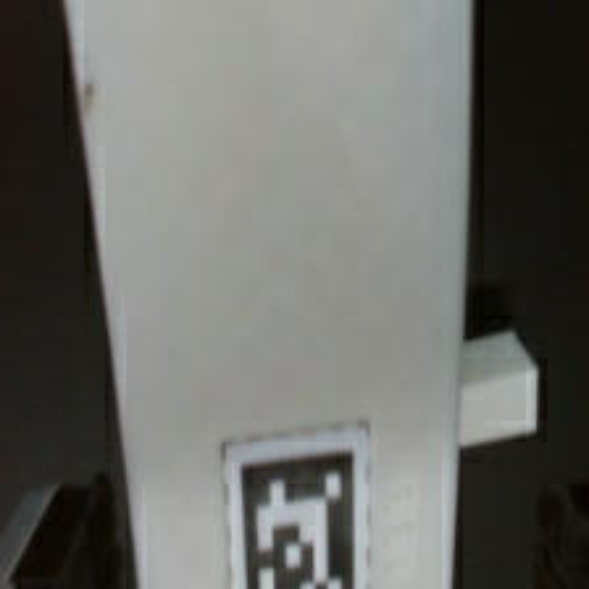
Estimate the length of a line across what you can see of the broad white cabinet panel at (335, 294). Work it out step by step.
Real span ≈ 5.8 cm
Edges: (106, 294), (464, 294)
Apparent span = 464 − 106 = 358 px
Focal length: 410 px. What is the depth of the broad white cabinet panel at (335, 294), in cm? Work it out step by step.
Depth = focal length × real span ÷ apparent span = 410 × 5.8 ÷ 358 = 6.6 cm
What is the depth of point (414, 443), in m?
0.072
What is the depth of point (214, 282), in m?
0.065
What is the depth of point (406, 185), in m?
0.064
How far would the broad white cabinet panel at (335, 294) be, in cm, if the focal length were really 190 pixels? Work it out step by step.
Depth = focal length × real span ÷ apparent span = 190 × 5.8 ÷ 358 = 3.1 cm
